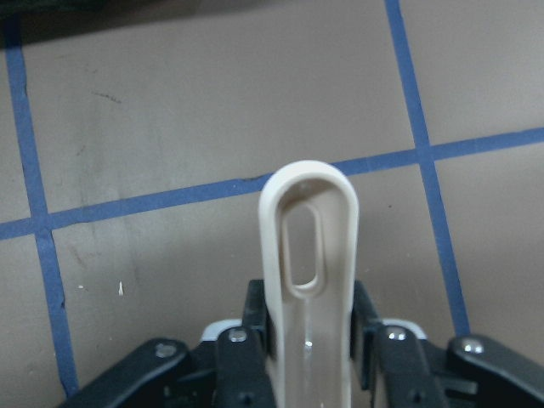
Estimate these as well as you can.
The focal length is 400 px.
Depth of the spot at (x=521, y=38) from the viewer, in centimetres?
26.0 centimetres
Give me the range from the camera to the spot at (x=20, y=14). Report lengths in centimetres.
24.6 centimetres
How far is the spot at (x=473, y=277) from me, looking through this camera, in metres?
0.246 metres
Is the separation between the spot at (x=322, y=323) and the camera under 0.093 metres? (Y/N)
N
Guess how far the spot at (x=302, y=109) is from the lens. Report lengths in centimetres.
25.0 centimetres
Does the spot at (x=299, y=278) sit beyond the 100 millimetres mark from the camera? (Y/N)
Y
